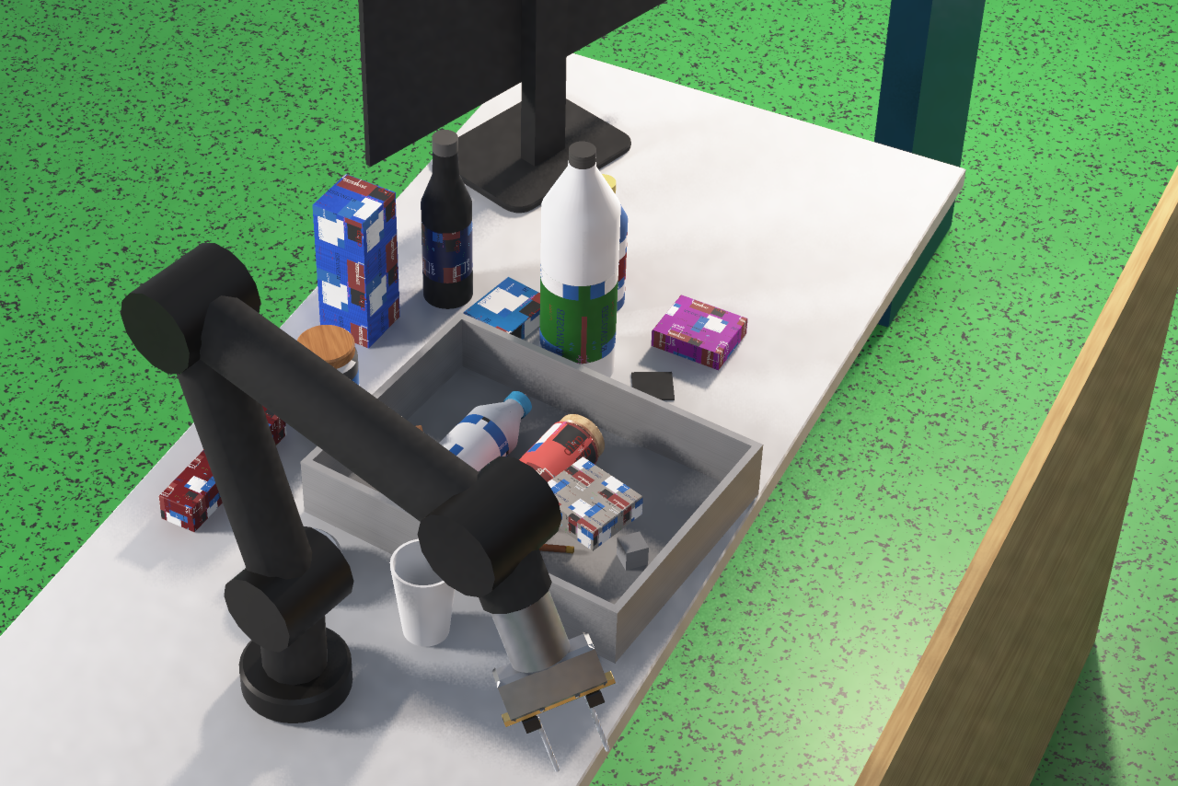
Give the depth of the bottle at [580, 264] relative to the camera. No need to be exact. 2.7 m
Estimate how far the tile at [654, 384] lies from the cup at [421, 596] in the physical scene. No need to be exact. 0.5 m
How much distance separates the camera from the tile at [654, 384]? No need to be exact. 2.9 m
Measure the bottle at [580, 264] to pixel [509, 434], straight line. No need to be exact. 0.2 m
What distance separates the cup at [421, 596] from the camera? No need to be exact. 2.5 m
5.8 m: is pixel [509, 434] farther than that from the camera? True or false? False
